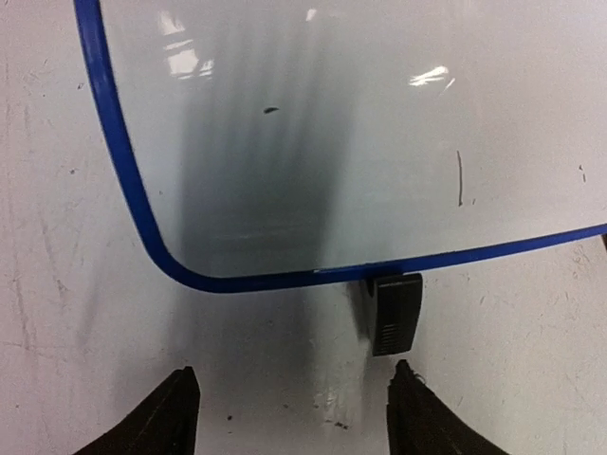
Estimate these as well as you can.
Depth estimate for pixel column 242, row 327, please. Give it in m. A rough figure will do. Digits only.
0.11
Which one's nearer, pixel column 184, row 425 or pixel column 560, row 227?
pixel column 184, row 425
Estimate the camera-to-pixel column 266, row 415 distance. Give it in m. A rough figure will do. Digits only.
0.10
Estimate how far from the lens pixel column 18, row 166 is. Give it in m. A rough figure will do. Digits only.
0.13
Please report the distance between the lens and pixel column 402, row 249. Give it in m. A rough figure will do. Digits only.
0.12
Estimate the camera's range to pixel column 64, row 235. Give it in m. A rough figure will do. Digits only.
0.12
